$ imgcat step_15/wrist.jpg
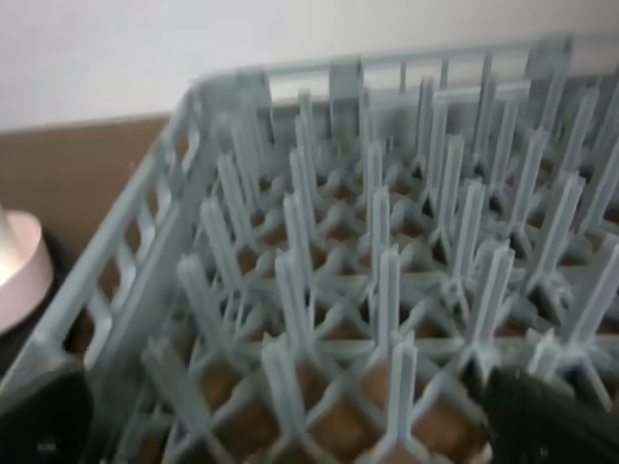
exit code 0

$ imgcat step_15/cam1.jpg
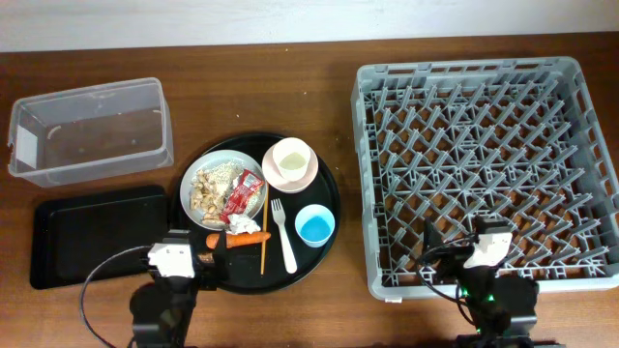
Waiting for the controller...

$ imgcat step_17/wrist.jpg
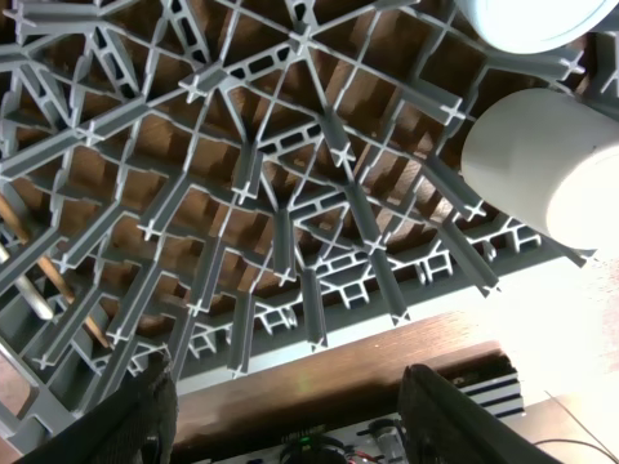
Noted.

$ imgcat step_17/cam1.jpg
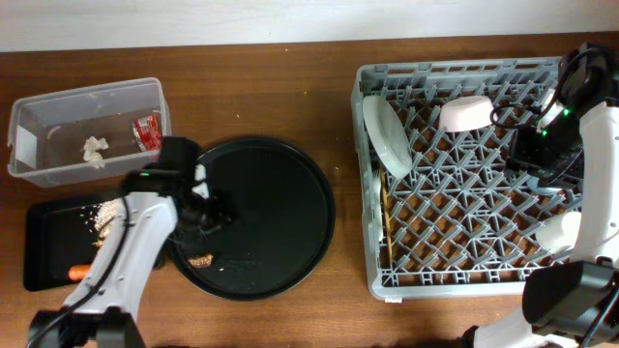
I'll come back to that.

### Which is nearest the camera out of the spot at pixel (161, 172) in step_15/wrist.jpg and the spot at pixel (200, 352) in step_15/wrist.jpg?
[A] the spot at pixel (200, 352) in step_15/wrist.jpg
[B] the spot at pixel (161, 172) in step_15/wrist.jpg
[A]

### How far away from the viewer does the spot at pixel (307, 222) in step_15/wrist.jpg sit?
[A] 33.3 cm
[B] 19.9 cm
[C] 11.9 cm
[A]

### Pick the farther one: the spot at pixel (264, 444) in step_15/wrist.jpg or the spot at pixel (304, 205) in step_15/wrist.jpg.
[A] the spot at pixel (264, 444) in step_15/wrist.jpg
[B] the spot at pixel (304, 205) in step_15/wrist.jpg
[B]

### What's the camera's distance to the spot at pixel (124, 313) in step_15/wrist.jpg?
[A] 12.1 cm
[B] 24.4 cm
[B]

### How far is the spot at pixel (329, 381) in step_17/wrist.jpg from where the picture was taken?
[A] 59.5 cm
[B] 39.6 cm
[B]

